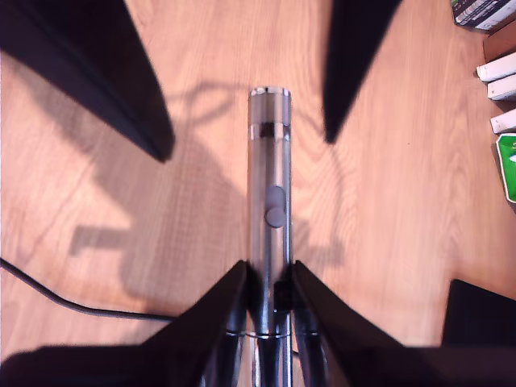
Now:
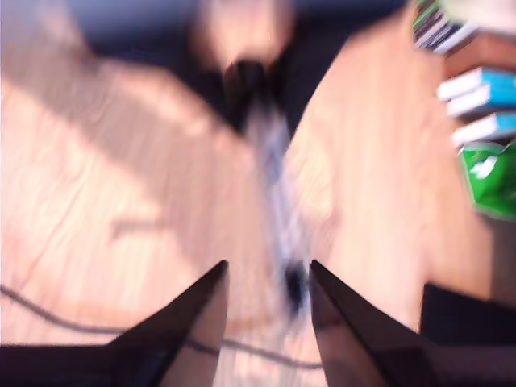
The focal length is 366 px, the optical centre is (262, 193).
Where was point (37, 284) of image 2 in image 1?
[41, 260]
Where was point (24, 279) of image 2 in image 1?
[28, 254]
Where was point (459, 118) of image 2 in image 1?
[501, 102]
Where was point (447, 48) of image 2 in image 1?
[491, 24]
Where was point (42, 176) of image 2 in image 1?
[50, 148]
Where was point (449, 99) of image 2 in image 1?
[490, 80]
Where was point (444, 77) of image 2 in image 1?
[486, 56]
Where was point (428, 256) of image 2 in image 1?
[457, 251]
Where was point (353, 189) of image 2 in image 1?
[378, 176]
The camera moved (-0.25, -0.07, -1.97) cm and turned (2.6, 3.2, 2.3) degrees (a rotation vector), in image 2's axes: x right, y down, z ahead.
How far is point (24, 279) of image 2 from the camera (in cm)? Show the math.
In image 1: (28, 254)
Lens distortion: small
Without the rotation = (28, 254) rotated by (-2.6, -3.2, -2.3) degrees = (-1, 284)
Disparity in x = -1 - 24 = -25 px
Pixels from centre = -1 - 262 = -263 px
Depth = (focal length × move right - pixels from centre × move ahead) / disparity = (366 × (-0.25) - (-263) × (-1.97)) / (-25) = (-91.5 - 518.11) / (-25) = -609.61 / (-25) = 24.4 cm
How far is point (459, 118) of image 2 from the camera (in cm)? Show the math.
In image 1: (501, 102)
Lens distortion: small
Without the rotation = (501, 102) rotated by (-2.6, -3.2, -2.3) degrees = (467, 113)
Disparity in x = 467 - 459 = 8 px, too small to triangulate
Depth by eye ≈ 42.9 cm
